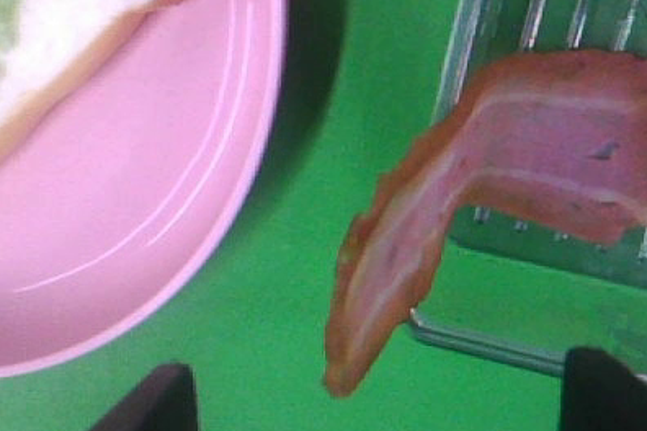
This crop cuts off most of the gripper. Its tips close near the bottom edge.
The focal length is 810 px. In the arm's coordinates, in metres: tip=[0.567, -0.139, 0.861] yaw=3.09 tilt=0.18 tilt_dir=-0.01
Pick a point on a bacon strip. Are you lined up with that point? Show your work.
Bacon strip: pixel (549, 142)
Where the gripper would land: (397, 302)
Error right in the picture ≈ 0.028 m
Error up in the picture ≈ 0.017 m
Picture right, in the arm's axes = (cos(yaw), sin(yaw)) = (cos(3.09), sin(3.09)) = (-0.999, 0.052)
Picture up, in the arm's axes = (-sin(yaw), cos(yaw)) = (-0.052, -0.999)
Move = error right * picture right + error up * picture up = 0.028 * (-0.999, 0.052) + 0.017 * (-0.052, -0.999) = (-0.029, -0.016) m
Target = tip + move = (0.567, -0.139) + (-0.029, -0.016) = (0.538, -0.155) m
Length of the move = sqrt((-0.029)^2 + (-0.016)^2) = 0.033 m
Lined up (within 0.02 m)? 0.033 >= 0.02, so no
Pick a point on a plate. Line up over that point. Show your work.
Plate: pixel (98, 217)
Where the gripper would land: (397, 302)
Error right in the picture ≈ -0.093 m
Error up in the picture ≈ -0.017 m (measured parallel to the ground, though from here the point appears above the landing spot)
Picture right, in the arm's axes = (cos(yaw), sin(yaw)) = (cos(3.09), sin(3.09)) = (-0.999, 0.052)
Picture up, in the arm's axes = (-sin(yaw), cos(yaw)) = (-0.052, -0.999)
Move = error right * picture right + error up * picture up = -0.093 * (-0.999, 0.052) + (-0.017) * (-0.052, -0.999) = (0.094, 0.012) m
Target = tip + move = (0.567, -0.139) + (0.094, 0.012) = (0.661, -0.127) m
Length of the move = sqrt(0.094^2 + 0.012^2) = 0.095 m
Lined up to begin with (within 0.02 m)? 0.095 >= 0.02, so no
